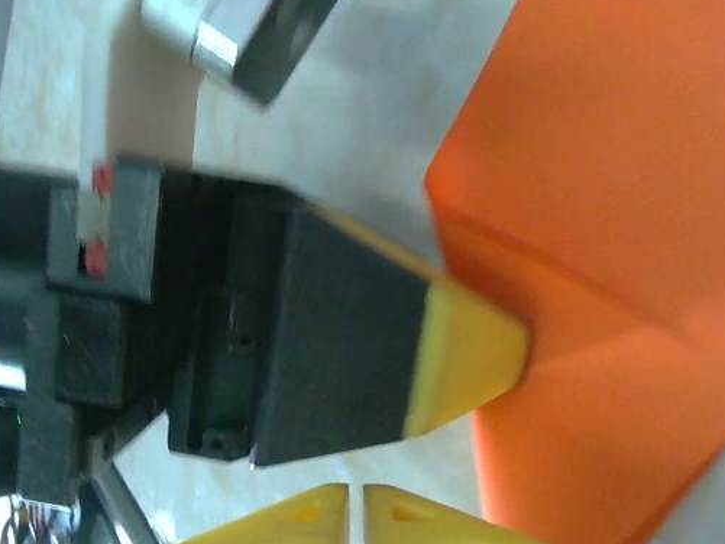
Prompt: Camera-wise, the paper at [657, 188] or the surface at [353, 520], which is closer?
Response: the paper at [657, 188]

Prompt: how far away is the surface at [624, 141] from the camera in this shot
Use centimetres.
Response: 13.3 centimetres

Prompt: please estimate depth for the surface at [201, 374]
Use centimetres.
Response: 12.6 centimetres

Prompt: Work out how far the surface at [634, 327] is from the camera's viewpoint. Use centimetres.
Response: 12.9 centimetres

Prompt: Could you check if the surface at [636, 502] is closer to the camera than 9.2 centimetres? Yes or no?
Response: no

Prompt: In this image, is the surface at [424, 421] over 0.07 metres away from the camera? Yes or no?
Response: yes

